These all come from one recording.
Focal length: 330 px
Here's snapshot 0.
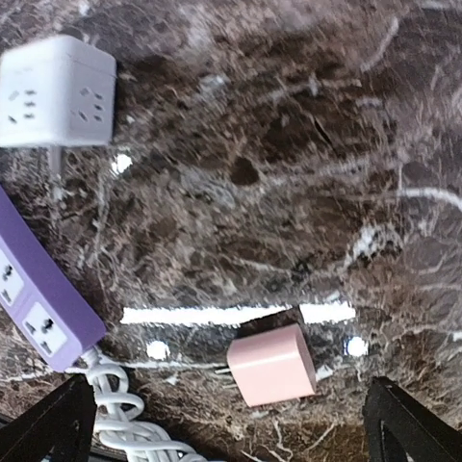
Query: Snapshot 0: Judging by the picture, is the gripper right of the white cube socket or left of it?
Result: right
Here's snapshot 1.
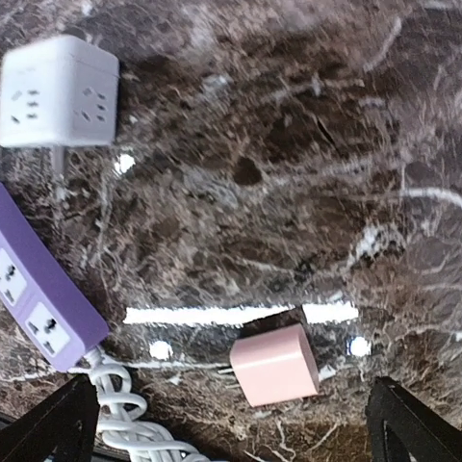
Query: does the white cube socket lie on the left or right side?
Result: left
